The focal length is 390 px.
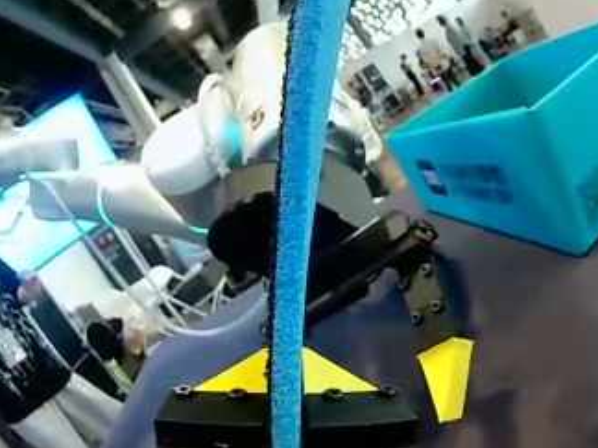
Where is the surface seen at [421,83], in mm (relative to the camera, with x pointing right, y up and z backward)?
(2344, 2637, -6783)

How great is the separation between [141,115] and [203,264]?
452.7 centimetres

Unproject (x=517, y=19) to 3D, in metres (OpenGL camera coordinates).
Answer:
(3.675, 3.351, -5.064)

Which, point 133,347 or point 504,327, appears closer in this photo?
point 504,327

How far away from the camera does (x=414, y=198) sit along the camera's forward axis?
723 millimetres

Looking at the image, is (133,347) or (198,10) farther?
(198,10)

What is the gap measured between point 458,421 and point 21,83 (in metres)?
7.248

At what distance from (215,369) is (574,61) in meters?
0.714

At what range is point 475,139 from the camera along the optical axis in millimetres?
347

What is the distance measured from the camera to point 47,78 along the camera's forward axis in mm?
5418

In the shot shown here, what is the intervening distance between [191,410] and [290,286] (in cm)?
4.0

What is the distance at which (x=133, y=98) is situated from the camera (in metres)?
6.195

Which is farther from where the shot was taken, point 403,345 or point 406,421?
point 403,345

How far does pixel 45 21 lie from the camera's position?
4.199m

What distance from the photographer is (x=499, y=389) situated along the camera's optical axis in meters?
0.229

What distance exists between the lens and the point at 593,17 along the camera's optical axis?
12.010ft

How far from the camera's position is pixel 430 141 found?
447 mm

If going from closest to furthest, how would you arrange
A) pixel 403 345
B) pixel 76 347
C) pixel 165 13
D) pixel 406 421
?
pixel 406 421 < pixel 403 345 < pixel 76 347 < pixel 165 13

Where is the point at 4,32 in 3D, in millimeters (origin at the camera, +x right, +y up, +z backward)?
(-4148, 2669, -3807)

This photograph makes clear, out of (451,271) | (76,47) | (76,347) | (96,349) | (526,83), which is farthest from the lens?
(76,47)

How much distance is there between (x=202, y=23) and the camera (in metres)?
6.722

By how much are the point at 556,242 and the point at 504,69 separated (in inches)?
17.02

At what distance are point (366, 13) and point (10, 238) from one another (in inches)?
302.19
